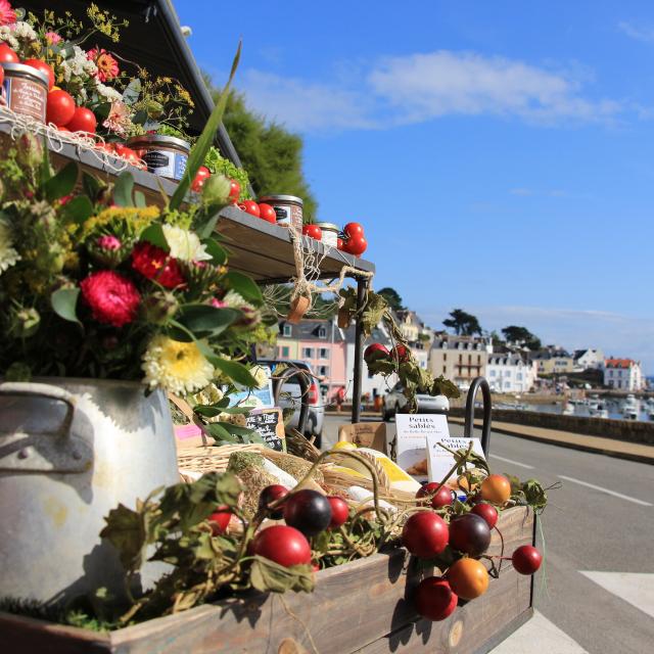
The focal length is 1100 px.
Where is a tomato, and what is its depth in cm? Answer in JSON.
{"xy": [282, 546], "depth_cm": 120.8}
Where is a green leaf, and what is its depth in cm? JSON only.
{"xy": [203, 140], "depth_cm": 128.6}
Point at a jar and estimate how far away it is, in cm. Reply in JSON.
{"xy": [161, 154], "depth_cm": 173.7}
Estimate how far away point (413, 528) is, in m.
1.370
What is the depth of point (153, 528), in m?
1.142
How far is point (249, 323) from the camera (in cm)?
125.3
